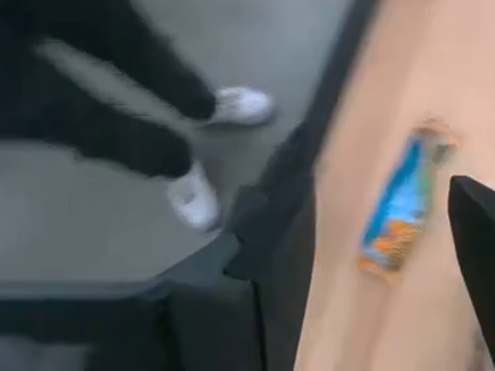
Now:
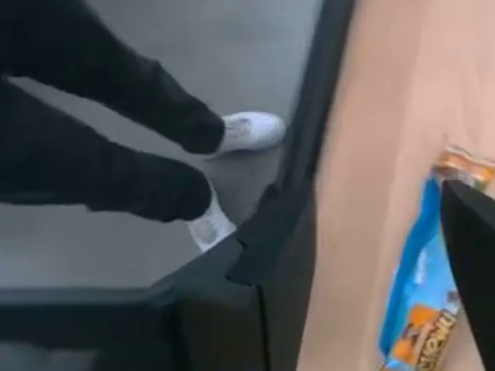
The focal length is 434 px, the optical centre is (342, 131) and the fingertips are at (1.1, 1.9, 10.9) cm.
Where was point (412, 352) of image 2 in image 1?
[388, 247]
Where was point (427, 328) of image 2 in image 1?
[400, 233]
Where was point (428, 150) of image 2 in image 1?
[415, 118]
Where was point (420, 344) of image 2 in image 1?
[394, 242]
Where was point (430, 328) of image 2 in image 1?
[402, 234]
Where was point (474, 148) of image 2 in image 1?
[449, 121]
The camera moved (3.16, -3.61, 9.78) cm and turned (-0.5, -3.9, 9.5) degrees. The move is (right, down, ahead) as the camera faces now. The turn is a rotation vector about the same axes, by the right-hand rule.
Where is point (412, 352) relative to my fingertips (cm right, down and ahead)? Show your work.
Same point in image 1: (388, 247)
Lens distortion: small
Corrected for the turn = (388, 247) rotated by (0.5, 3.9, -9.5) degrees = (436, 233)
Disparity in y = 233 - 352 = -119 px
Pixels from centre = 233 - 131 = 102 px
Depth = (focal length * move down - pixels from centre * move ahead) / disparity = (434 * (-3.61) - 102 * 9.78) / (-119) = (-1566.74 - 997.56) / (-119) = -2564.3 / (-119) = 21.5 cm
Right of the camera = (x - centre x) * depth / focal length = (412 - 342) * 21.5 / 434 = 3.5 cm
Down from the camera = (y - centre y) * depth / focal length = (352 - 131) * 21.5 / 434 = 10.9 cm
Offset = (right, down, depth) - fingertips = (3.5, 10.9, 21.5) - (1.1, 1.9, 10.9) = (2.4, 9.0, 10.6) cm
Is that point where the fingertips would close? no
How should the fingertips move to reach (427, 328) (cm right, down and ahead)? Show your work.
Same point in image 1: (400, 233)
Lens distortion: small
Corrected for the turn = (400, 233) rotated by (0.5, 3.9, -9.5) degrees = (446, 217)
Disparity in y = 217 - 328 = -111 px
Pixels from centre = 217 - 131 = 86 px
Depth = (focal length * move down - pixels from centre * move ahead) / disparity = (434 * (-3.61) - 86 * 9.78) / (-111) = (-1566.74 - 841.08) / (-111) = -2407.82 / (-111) = 21.7 cm
Right of the camera = (x - centre x) * depth / focal length = (427 - 342) * 21.7 / 434 = 4.2 cm
Down from the camera = (y - centre y) * depth / focal length = (328 - 131) * 21.7 / 434 = 9.8 cm
Offset = (right, down, depth) - fingertips = (4.2, 9.8, 21.7) - (1.1, 1.9, 10.9) = (3.1, 7.9, 10.8) cm
Is that point where the fingertips would close? no
